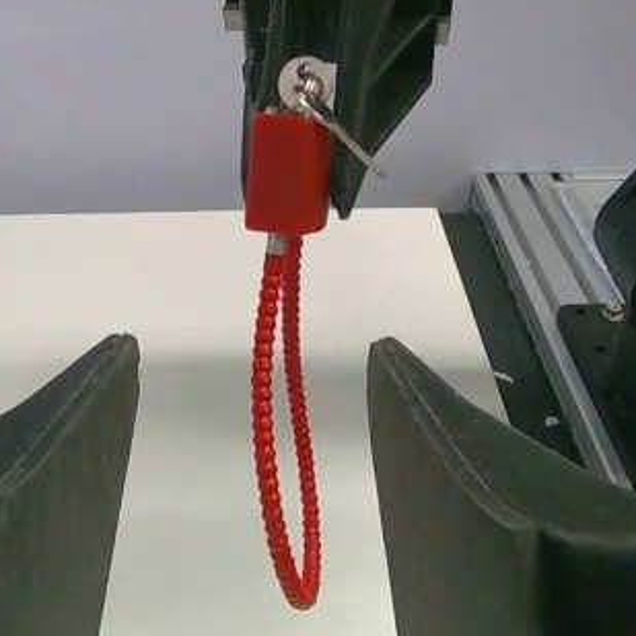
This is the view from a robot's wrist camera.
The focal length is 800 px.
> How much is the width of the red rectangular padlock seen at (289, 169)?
2.1 cm
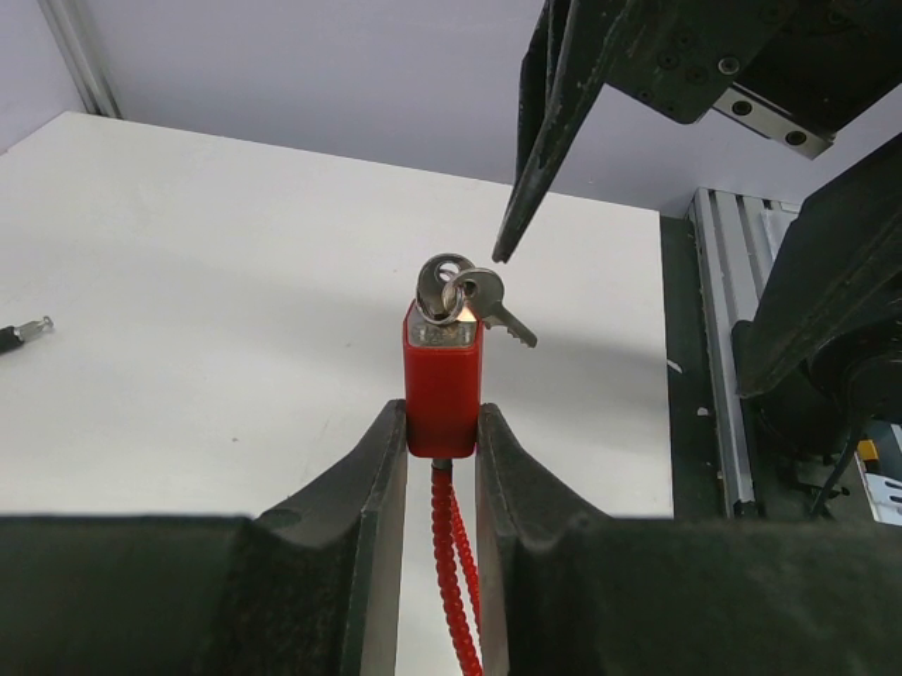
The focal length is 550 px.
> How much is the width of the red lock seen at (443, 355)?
1.7 cm
